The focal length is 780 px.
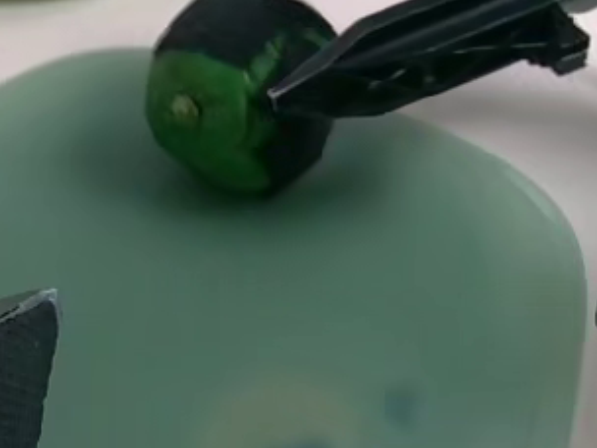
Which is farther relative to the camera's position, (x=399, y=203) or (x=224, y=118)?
(x=399, y=203)

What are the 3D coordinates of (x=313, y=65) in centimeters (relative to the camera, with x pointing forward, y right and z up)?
(20.1, 0.4, 4.1)

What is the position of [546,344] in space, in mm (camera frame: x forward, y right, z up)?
(219, 69, -34)

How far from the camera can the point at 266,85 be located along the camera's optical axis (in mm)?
213

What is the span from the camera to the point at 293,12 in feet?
0.734

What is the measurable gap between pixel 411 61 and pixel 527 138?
12.5 centimetres

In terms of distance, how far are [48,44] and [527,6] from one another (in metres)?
0.194

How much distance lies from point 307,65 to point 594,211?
0.130 m

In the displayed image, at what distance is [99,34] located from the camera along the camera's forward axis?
32.2 cm

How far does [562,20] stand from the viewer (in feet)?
0.685

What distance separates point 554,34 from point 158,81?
0.109 meters

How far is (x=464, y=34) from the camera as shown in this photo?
0.646ft

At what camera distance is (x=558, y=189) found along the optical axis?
28.3 centimetres

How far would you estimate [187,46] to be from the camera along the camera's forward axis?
21.7 centimetres

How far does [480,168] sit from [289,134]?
89 millimetres

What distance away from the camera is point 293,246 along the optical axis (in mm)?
232

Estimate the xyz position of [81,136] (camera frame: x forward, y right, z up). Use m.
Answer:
(0.261, -0.074, 0.030)

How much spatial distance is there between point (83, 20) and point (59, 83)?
0.185ft

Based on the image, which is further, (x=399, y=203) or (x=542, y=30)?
(x=399, y=203)

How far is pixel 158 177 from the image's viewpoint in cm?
24.8
